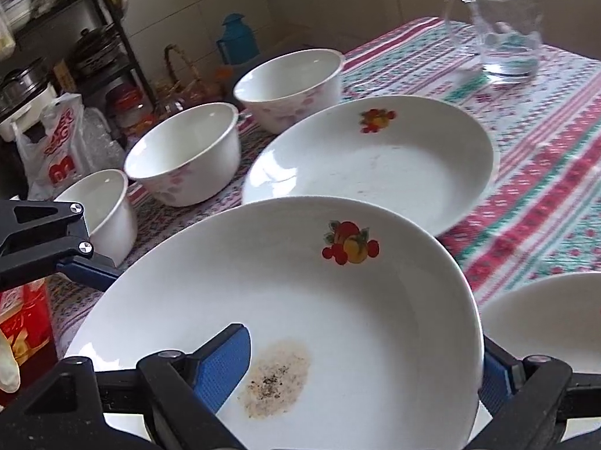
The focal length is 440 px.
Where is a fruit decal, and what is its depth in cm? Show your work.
Pixel: (348, 243)
Edges: (350, 222), (350, 262)
Apparent span = 262 − 222 = 40 px
True span ≈ 1.7 cm
Depth = focal length × true span ÷ apparent span = 440 × 1.7 ÷ 40 = 18.7 cm
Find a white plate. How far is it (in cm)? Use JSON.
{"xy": [416, 157], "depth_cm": 34.2}
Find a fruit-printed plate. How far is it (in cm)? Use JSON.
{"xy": [590, 319], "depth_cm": 19.5}
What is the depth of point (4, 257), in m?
0.16
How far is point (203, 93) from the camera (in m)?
1.49
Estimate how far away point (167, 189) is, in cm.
33.2
